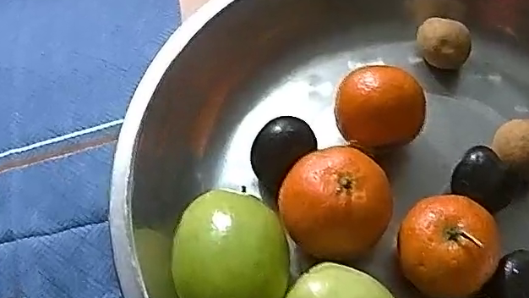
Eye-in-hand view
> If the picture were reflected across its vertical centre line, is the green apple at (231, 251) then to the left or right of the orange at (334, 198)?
Right
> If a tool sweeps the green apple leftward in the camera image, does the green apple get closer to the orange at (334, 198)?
No
